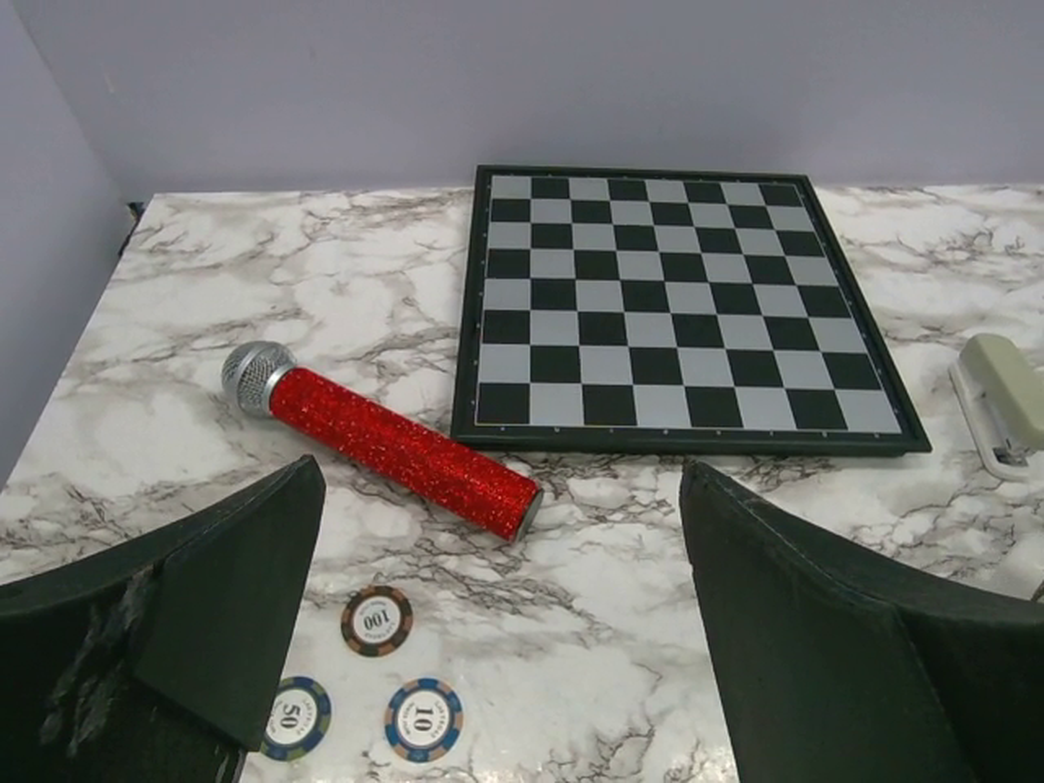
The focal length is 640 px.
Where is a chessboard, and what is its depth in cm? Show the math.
Location: (654, 310)
Edge pixels: (464, 306), (872, 318)
Size in pixels = √((872 − 464)² + (318 − 306)²) = 408 px
Actual size ≈ 31.3 cm
Depth = focal length × actual size / size in pixels = 640 × 31.3 / 408 = 49.1 cm
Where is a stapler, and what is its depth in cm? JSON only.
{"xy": [999, 387], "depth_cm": 42.6}
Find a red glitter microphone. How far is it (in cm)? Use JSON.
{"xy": [263, 379], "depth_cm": 41.2}
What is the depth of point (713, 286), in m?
0.507
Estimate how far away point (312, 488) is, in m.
0.144
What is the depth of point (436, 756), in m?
0.318
